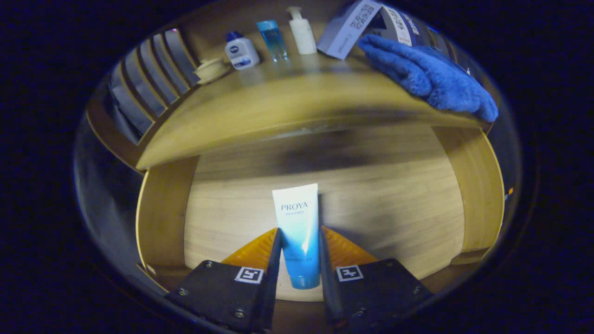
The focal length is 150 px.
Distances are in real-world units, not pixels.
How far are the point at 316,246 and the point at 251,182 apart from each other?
149 millimetres

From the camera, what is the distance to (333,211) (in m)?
0.184

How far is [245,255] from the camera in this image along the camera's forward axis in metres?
0.087

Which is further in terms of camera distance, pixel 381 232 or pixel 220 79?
pixel 220 79

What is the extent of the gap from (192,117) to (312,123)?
172 mm

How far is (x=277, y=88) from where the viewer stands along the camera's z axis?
14.5 cm

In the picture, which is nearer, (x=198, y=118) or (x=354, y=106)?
(x=354, y=106)

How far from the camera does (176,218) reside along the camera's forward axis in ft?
0.645

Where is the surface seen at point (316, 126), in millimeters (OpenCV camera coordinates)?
(12, -40, 108)

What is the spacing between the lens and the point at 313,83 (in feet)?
0.455

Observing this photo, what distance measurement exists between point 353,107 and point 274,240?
0.141 m

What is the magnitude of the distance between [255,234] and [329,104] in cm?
19.9

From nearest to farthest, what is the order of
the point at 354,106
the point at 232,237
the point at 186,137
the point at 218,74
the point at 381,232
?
the point at 354,106, the point at 186,137, the point at 381,232, the point at 232,237, the point at 218,74

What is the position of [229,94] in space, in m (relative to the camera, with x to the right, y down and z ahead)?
(-0.098, -0.125, 0.167)

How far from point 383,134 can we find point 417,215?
0.510 ft

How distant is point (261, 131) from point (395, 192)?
0.603 feet

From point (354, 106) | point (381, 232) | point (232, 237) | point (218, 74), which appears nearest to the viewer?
point (354, 106)

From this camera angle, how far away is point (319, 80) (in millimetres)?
141

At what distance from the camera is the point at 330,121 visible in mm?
105

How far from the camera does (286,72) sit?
174mm

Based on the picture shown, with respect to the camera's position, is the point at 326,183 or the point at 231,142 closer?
the point at 231,142

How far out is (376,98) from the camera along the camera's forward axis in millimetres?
110

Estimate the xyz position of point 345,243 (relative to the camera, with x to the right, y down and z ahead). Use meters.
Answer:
(0.035, 0.064, 0.105)
